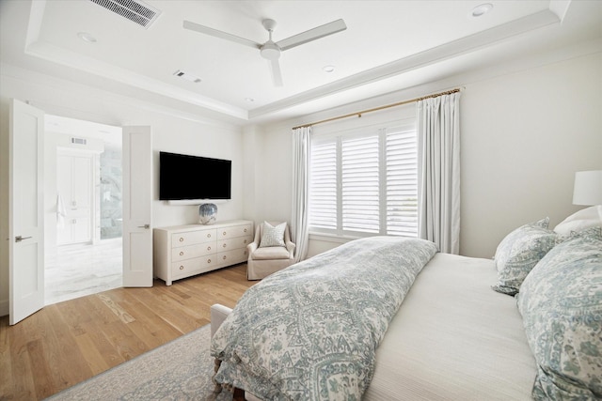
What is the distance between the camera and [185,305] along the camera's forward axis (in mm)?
2975

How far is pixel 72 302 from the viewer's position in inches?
118

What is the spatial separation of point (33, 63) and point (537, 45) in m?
5.09

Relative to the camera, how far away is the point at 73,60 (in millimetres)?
2736

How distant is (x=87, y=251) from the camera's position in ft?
19.3

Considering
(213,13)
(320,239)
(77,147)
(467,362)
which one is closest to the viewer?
(467,362)

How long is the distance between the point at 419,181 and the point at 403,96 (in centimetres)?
121

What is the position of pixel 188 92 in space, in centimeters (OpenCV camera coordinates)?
(-167, -161, 376)

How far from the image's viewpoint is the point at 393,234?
3555 mm

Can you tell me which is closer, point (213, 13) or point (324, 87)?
point (213, 13)

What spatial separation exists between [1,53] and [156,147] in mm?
1742

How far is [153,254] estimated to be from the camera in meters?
3.87

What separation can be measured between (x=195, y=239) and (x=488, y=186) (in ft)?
13.1

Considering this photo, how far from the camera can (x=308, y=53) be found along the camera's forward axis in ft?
9.04

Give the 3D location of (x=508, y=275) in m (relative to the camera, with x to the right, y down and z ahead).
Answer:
(1.24, 0.45, 1.51)

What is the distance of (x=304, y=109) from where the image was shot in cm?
416

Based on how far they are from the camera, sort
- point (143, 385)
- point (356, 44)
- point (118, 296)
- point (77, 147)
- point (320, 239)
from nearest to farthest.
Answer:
1. point (143, 385)
2. point (356, 44)
3. point (118, 296)
4. point (320, 239)
5. point (77, 147)

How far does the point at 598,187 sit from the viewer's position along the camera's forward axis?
5.91 ft

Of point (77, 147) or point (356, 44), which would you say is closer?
point (356, 44)

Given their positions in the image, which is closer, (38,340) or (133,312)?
(38,340)

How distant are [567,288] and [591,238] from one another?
1.93 feet

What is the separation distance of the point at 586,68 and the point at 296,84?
2987mm

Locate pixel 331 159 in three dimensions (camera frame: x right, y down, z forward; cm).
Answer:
(52, -70, 426)
